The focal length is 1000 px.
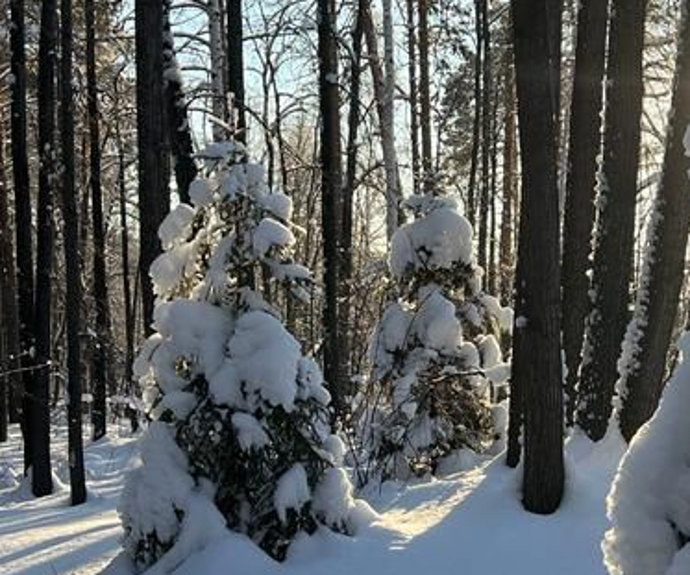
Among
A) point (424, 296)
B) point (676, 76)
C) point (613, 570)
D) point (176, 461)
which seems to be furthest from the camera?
point (424, 296)

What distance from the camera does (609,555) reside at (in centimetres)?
262

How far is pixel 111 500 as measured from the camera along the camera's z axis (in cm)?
1206

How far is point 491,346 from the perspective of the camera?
1095 centimetres

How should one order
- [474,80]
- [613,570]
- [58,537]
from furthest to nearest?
[474,80] > [58,537] > [613,570]

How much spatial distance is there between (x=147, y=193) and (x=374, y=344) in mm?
2918

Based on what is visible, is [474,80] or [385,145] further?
[474,80]

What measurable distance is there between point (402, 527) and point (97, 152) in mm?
11563

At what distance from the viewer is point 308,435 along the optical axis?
6291 mm

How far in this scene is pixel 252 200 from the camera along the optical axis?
6.74 metres

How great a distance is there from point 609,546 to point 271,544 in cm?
374

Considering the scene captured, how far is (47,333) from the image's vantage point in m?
12.4

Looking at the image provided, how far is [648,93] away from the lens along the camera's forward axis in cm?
1601

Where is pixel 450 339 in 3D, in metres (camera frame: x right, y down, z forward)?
(1.12, 0.56, 10.58)

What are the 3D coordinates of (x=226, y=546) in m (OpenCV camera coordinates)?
(-0.69, 1.52, 5.80)

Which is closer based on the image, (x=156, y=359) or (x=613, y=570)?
(x=613, y=570)

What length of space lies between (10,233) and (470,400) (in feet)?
51.7

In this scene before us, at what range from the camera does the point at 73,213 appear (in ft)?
39.3

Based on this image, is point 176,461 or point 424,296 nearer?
point 176,461

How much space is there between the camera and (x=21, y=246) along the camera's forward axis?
45.6 feet

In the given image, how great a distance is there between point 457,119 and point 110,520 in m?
15.0

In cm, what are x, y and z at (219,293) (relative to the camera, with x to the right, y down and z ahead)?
(-81, 5, 659)

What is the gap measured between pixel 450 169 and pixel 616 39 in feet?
54.8
